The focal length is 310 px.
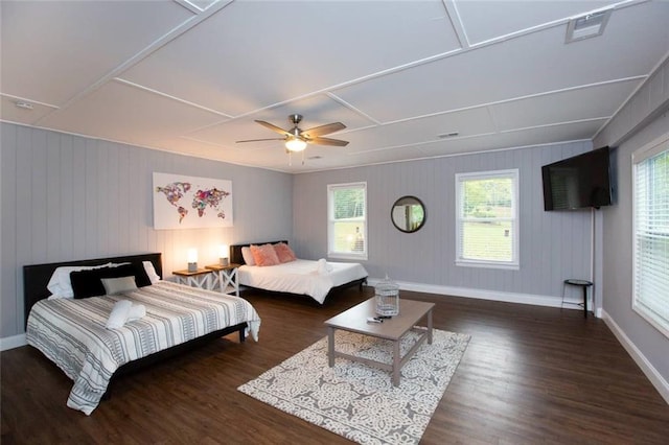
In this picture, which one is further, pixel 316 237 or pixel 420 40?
pixel 316 237

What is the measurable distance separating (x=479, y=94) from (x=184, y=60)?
8.19 ft

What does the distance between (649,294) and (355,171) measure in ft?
16.1

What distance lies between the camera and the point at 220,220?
5.80 meters

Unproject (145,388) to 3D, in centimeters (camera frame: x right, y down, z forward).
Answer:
(-165, 145, 271)

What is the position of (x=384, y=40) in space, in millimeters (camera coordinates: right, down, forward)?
(318, -1167, 1988)

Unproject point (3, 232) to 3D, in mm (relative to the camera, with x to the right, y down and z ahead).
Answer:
(-3707, 111, 3482)

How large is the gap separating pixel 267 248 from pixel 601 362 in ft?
17.0

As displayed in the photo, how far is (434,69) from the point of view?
7.80ft

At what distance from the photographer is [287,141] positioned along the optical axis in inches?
129

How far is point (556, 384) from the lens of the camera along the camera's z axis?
2.70m

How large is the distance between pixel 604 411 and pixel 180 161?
5.98 m

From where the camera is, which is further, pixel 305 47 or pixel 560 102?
pixel 560 102

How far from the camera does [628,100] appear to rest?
9.88ft

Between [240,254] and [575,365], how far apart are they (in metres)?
5.25

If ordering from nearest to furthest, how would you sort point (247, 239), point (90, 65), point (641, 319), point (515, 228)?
point (90, 65)
point (641, 319)
point (515, 228)
point (247, 239)

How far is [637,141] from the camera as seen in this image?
3129mm

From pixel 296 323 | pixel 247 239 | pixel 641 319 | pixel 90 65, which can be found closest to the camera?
pixel 90 65

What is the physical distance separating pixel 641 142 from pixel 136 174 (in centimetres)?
619

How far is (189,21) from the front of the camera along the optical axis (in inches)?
70.3

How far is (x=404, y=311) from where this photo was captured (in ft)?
11.0

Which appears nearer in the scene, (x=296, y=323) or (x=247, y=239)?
(x=296, y=323)

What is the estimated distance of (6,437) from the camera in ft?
6.89
